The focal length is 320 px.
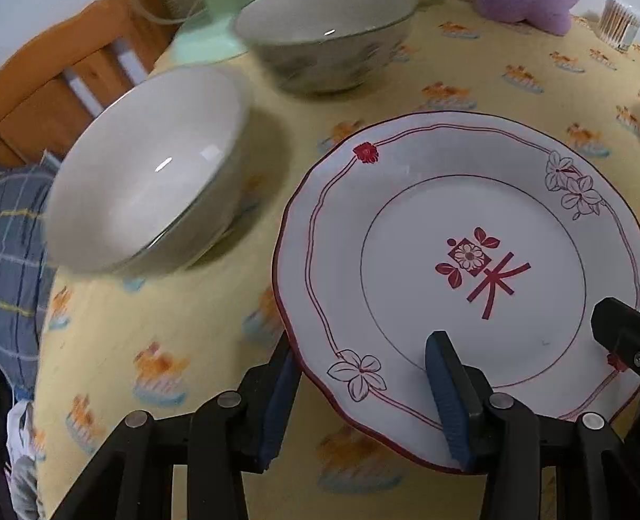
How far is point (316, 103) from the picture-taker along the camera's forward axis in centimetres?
21.5

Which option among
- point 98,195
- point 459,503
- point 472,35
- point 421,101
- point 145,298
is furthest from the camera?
point 472,35

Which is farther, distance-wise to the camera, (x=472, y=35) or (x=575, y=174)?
(x=472, y=35)

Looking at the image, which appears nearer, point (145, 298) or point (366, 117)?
point (145, 298)

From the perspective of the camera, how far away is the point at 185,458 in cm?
7.0

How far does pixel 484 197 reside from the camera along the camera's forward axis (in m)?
0.15

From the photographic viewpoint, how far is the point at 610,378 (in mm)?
84

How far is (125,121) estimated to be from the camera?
0.516 feet

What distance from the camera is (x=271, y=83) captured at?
23.4 centimetres

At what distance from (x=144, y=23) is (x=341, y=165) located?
1.492 ft

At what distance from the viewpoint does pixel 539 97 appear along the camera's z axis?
0.620 feet

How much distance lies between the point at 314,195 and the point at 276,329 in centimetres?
6.7

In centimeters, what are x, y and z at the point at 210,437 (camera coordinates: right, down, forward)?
(-2.7, 4.2, 6.6)

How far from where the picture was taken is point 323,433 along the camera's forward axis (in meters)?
0.13

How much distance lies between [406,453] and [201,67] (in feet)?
0.65

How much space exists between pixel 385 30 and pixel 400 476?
0.735 ft

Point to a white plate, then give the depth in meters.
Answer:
(464,266), 0.137 meters

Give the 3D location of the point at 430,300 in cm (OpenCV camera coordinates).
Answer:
(4.7, 1.8, 13.3)
